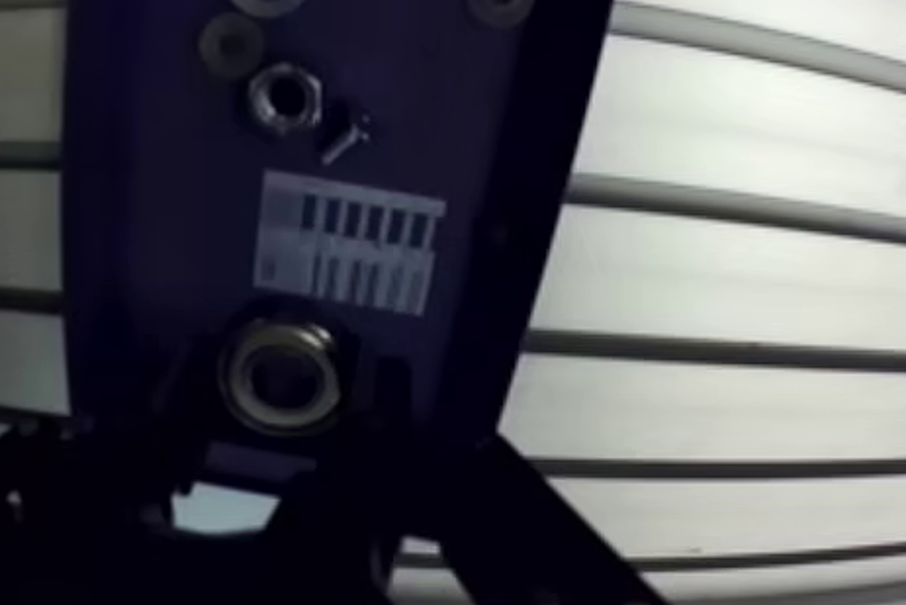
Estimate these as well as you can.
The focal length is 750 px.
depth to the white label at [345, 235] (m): 0.21
